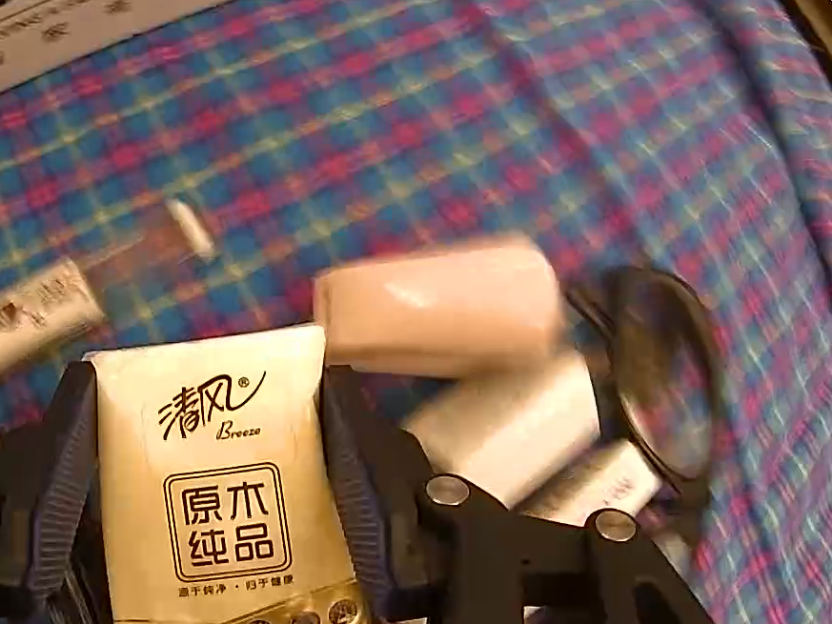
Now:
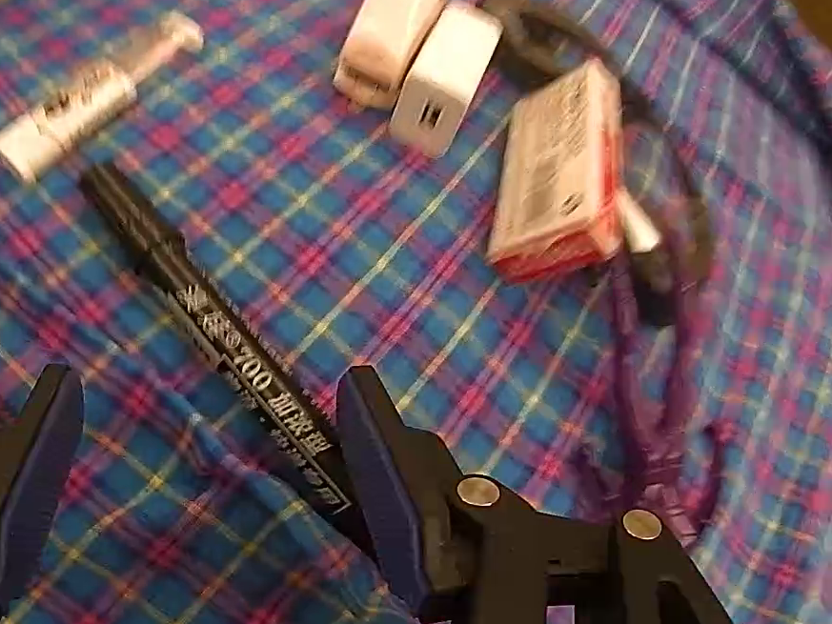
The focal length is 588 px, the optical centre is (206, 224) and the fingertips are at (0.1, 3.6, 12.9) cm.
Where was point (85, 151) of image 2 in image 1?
[31, 376]
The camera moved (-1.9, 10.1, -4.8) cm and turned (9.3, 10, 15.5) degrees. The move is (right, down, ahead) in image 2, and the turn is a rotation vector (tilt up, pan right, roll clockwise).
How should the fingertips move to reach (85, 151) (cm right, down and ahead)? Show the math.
Match in image 1: (31, 376)
Lens distortion: small
Corrected for the turn = (31, 376) rotated by (-9.3, -10, -15.5) degrees = (-34, 560)
Disparity in y = 560 − 151 = 409 px
Pixels from centre = 560 − 224 = 336 px
Depth = (focal length × move down − pixels from centre × move ahead) / disparity = (588 × 10.1 − 336 × (-4.8)) / 409 = (5938.8 − (-1612.8)) / 409 = 7551.6 / 409 = 18.5 cm
Right of the camera = (x − centre x) × depth / focal length = (85 − 206) × 18.5 / 588 = -3.8 cm
Down from the camera = (y − centre y) × depth / focal length = (151 − 224) × 18.5 / 588 = -2.3 cm
Offset = (right, down, depth) − fingertips = (-3.8, -2.3, 18.5) − (0.1, 3.6, 12.9) = (-3.9, -5.9, 5.6) cm
Would closing now pinch that exact spot? no
